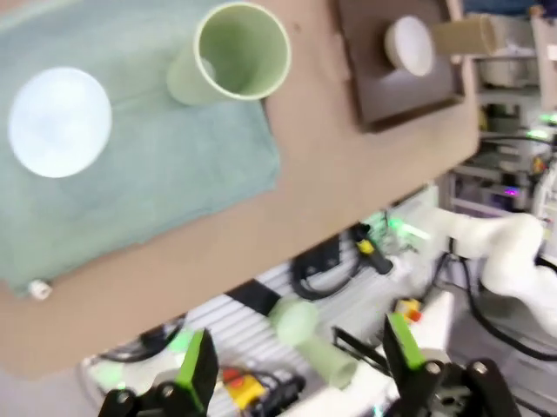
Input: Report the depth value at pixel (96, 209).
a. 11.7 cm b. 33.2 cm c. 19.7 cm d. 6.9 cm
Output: b
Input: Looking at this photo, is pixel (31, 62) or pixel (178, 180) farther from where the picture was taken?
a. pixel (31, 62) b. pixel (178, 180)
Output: b
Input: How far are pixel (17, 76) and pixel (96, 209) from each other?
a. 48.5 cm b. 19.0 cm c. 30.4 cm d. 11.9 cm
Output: b
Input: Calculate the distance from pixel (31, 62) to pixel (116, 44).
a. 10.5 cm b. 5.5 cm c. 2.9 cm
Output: a
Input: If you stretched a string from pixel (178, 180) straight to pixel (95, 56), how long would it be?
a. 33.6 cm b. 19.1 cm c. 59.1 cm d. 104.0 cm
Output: b
